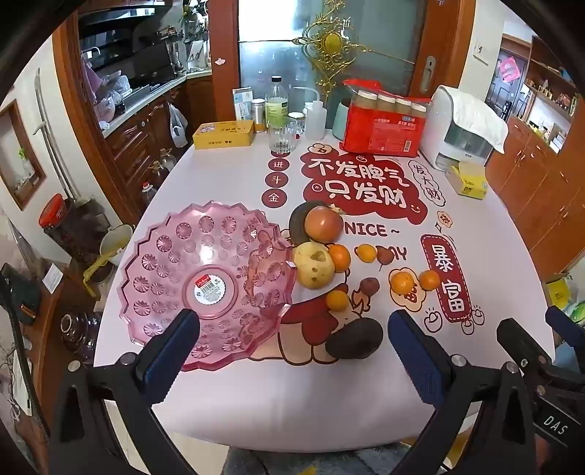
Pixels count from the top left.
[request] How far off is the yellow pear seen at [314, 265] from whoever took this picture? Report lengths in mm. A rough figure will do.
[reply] ~324 mm
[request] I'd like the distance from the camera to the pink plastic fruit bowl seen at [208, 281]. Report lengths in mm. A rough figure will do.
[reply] ~359 mm
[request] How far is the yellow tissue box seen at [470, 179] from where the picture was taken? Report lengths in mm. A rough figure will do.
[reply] ~527 mm
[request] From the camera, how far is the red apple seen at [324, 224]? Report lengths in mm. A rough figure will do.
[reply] ~380 mm
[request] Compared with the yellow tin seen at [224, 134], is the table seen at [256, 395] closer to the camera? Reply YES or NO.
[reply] YES
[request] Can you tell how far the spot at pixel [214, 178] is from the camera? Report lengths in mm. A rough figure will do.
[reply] ~528 mm
